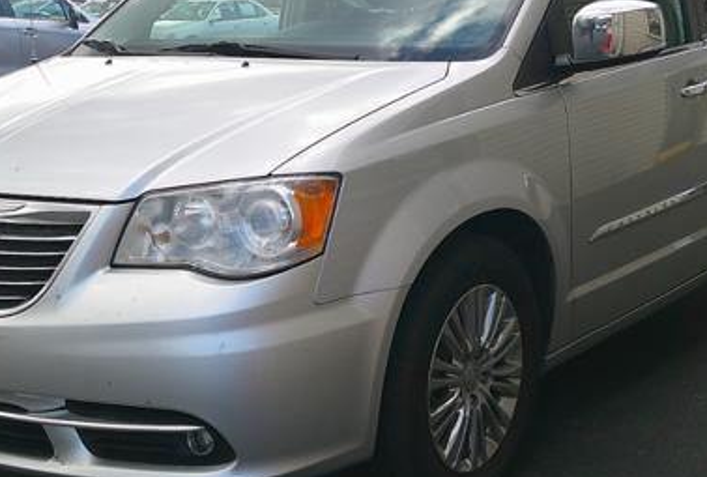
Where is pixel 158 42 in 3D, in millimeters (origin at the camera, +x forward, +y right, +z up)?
(4025, -671, 674)

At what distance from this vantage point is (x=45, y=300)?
2680 mm

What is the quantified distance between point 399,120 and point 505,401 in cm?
90

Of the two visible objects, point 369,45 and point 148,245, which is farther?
point 369,45

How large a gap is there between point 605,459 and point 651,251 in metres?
0.76

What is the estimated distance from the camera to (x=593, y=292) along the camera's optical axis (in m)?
3.71

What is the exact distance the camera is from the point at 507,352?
3312 mm

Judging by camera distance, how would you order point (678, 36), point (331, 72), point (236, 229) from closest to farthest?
point (236, 229) → point (331, 72) → point (678, 36)

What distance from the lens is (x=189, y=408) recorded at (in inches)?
103

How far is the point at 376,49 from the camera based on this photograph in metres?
3.46

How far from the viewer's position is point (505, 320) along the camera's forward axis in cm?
328

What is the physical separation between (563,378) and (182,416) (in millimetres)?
2112

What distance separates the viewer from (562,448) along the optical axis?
12.3 feet

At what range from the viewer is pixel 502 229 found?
10.8ft

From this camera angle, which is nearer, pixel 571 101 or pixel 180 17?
pixel 571 101

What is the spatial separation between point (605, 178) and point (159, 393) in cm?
169

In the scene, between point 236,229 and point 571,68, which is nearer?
point 236,229

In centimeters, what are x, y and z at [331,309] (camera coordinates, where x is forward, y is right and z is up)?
(272, -5, -16)

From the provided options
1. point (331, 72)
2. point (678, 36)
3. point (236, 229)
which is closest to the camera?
point (236, 229)

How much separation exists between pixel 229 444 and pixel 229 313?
0.99ft

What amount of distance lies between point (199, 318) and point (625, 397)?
2100 millimetres

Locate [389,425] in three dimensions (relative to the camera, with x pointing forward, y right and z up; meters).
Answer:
(2.90, 0.09, -0.45)

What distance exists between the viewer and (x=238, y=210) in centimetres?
271
